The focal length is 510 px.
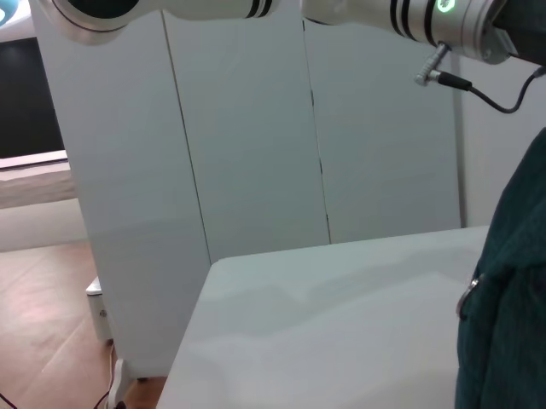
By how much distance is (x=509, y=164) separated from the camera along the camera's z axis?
1167 millimetres

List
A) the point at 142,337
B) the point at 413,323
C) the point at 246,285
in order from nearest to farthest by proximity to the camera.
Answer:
the point at 413,323, the point at 246,285, the point at 142,337

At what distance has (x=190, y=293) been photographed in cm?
172.8

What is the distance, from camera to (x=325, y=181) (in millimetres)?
1549

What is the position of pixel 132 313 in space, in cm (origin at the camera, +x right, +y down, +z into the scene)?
(-50.1, 37.0, 177.9)

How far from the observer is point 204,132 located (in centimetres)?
155.2

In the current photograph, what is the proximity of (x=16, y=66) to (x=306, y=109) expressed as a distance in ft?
13.323

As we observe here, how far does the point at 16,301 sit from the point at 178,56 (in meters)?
1.910

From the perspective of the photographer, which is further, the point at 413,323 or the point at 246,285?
the point at 246,285

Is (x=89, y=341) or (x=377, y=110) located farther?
(x=89, y=341)

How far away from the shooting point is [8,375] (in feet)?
6.681

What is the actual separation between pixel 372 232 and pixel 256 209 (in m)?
0.364

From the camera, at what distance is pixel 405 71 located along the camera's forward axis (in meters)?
1.427

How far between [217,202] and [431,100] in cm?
69.9

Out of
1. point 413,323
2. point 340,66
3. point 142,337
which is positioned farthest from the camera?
point 142,337

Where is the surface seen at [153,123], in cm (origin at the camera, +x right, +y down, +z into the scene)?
(-37.5, -25.0, 155.7)

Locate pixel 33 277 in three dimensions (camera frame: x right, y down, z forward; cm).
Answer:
(-144.6, 42.0, 307.6)

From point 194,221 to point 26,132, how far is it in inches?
153.89

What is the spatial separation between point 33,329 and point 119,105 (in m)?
1.374

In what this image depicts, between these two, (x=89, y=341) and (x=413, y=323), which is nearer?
(x=413, y=323)

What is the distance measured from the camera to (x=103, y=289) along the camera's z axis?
1.754 meters

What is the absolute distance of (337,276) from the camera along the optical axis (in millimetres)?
683

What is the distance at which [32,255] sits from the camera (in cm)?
348.9
